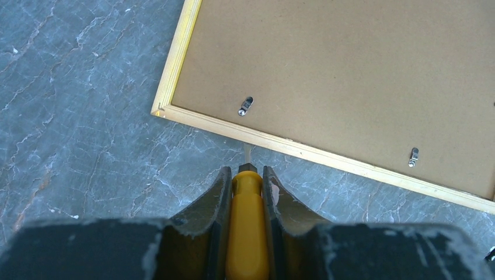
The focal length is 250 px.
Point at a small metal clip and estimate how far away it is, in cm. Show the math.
Location: (248, 102)
Edges: (239, 115), (251, 97)
Size in pixels = sqrt((251 - 239)^2 + (115 - 97)^2) = 22 px
True size: about 2.4 cm
Depth = focal length * true size / size in pixels = 250 * 2.4 / 22 = 27.3 cm
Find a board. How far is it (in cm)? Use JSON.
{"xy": [365, 75], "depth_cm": 29.4}
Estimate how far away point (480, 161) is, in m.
0.313
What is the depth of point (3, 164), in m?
0.265
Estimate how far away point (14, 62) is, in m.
0.264
